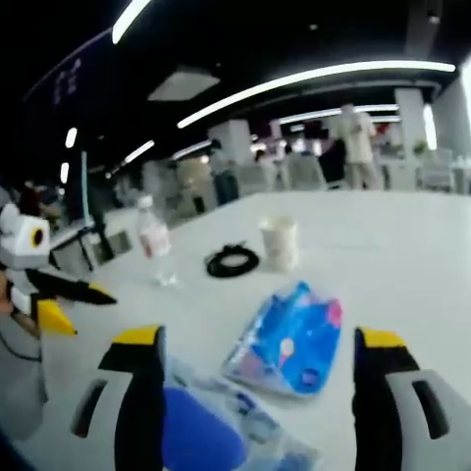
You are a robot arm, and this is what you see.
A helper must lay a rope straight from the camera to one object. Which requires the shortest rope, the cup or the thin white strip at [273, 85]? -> the cup
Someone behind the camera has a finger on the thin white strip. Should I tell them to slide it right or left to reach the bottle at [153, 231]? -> left
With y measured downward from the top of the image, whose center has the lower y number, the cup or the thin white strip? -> the thin white strip
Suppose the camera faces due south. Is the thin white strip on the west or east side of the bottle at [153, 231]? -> west
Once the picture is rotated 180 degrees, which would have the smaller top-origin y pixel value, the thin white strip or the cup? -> the cup
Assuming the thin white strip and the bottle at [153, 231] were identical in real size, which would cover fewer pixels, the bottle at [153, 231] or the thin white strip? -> the thin white strip
